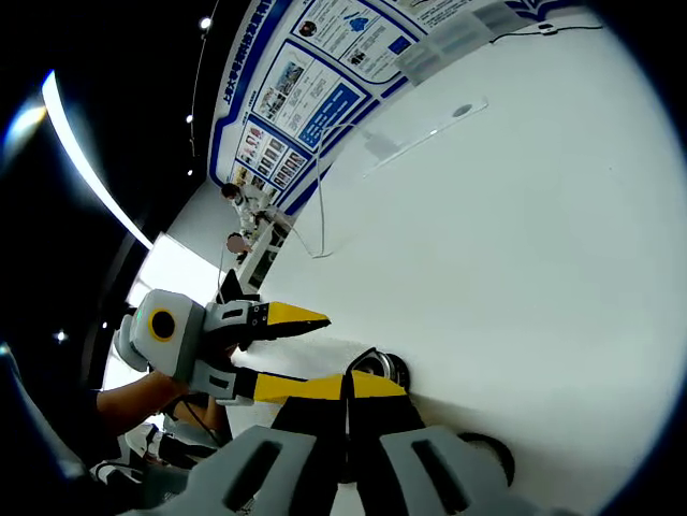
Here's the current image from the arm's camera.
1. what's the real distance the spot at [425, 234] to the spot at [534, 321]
About 12.8 centimeters.
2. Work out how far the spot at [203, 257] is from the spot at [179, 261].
About 48.2 centimeters.
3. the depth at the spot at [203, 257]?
About 358.6 centimeters.
